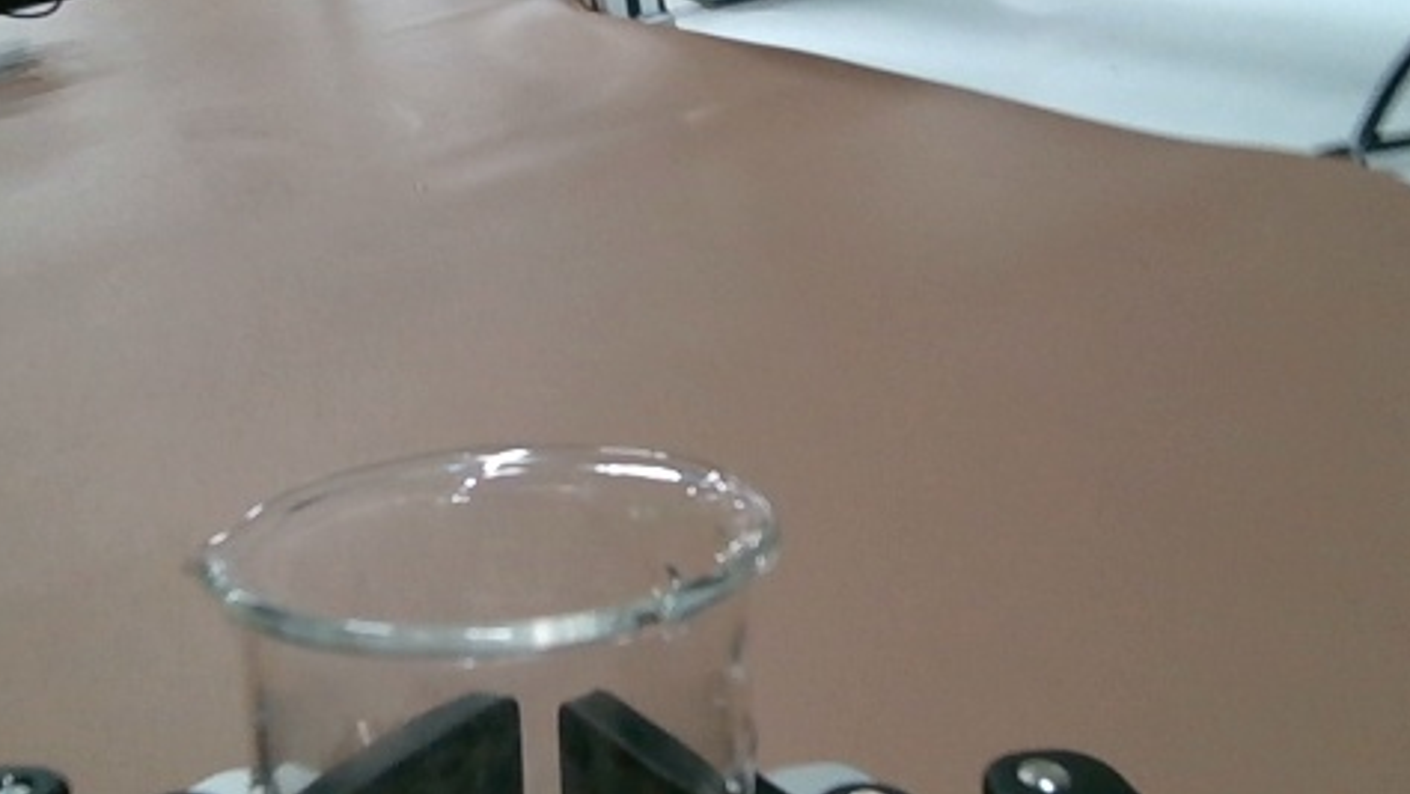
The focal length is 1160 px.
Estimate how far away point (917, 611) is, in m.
0.234
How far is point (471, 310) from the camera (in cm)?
40.8
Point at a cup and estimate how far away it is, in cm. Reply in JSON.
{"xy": [495, 637], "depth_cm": 9.2}
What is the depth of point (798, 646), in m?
0.231
